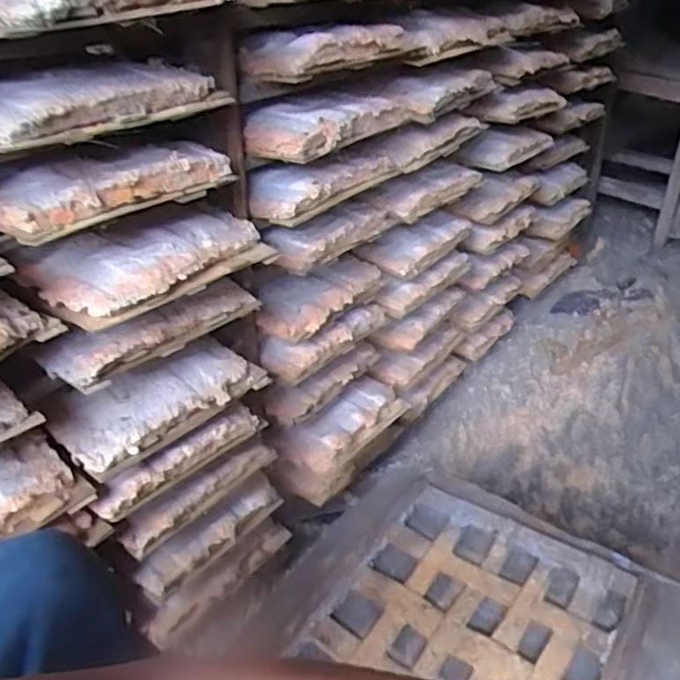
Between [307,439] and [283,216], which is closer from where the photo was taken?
[283,216]

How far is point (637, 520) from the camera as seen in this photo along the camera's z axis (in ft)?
3.501

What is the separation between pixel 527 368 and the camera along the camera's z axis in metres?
1.395

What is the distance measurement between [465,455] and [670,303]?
2.406 ft

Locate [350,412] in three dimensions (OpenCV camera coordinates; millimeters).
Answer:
(18, 114, 1035)

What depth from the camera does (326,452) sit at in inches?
38.63

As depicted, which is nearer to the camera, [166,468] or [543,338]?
[166,468]

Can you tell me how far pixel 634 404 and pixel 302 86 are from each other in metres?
0.957

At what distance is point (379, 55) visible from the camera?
29.22 inches

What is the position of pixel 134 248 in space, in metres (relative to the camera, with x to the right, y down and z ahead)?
(-0.197, -0.088, 0.641)

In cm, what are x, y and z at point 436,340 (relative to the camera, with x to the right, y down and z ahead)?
(17.7, 0.2, 118.1)

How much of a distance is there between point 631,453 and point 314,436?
61.6cm

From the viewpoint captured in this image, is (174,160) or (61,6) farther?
(174,160)

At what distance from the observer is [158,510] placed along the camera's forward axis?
787 mm

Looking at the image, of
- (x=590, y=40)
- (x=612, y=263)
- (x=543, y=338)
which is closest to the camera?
(x=590, y=40)

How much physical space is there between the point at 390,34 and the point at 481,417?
2.521ft

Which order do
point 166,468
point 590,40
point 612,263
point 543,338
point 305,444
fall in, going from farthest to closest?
point 612,263
point 543,338
point 590,40
point 305,444
point 166,468

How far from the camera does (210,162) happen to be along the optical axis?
0.635 m

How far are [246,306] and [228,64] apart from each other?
257 millimetres

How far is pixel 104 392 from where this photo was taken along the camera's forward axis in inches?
28.63

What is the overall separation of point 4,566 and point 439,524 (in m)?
0.487

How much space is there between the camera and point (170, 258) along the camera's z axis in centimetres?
63.8

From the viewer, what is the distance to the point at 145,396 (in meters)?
0.731
